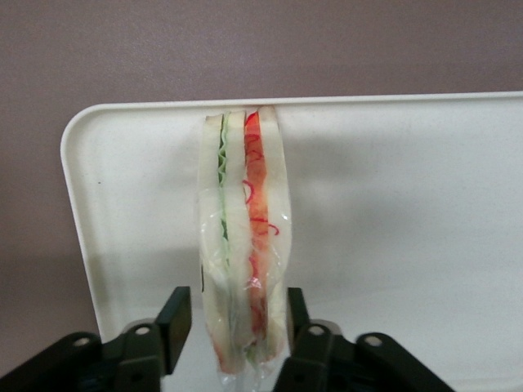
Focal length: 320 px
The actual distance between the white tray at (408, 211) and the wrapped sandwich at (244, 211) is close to 14.0 cm.
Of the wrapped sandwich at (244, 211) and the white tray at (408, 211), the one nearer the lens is the wrapped sandwich.
